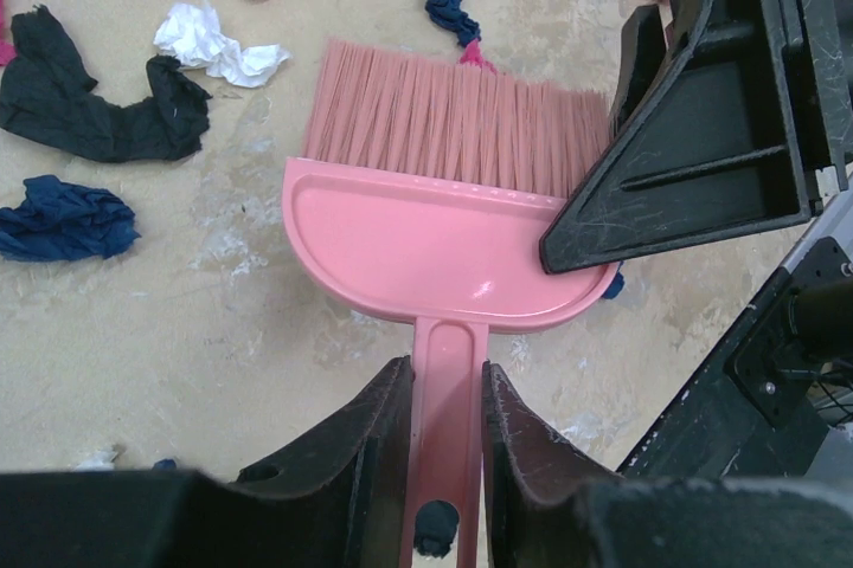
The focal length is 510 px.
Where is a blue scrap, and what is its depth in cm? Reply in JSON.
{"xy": [69, 224], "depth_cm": 24.7}
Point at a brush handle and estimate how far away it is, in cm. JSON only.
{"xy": [449, 342], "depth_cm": 15.3}
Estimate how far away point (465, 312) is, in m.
0.16
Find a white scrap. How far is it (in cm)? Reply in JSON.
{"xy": [191, 40], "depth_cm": 28.4}
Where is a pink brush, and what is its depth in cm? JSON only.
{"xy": [415, 243], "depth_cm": 16.5}
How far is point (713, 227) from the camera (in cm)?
16.4
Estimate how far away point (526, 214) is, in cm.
17.5
